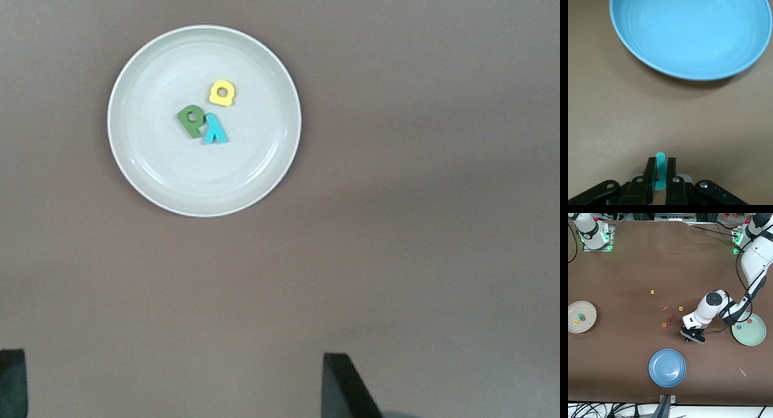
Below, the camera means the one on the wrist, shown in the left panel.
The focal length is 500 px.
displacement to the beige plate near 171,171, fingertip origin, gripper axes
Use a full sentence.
In the end effector's own frame, reaching the beige plate near 171,171 takes a move of 2.9 centimeters to the left, 2.6 centimeters up and 38.8 centimeters forward.
